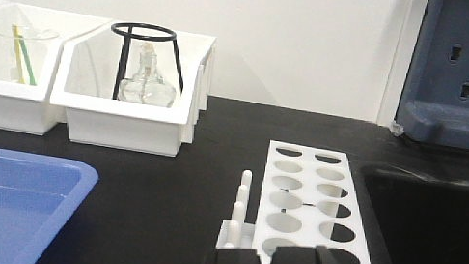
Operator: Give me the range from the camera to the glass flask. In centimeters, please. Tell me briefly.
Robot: The glass flask appears at a camera distance of 62.6 centimeters.
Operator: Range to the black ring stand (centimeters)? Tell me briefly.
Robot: The black ring stand is at a depth of 58.0 centimeters.
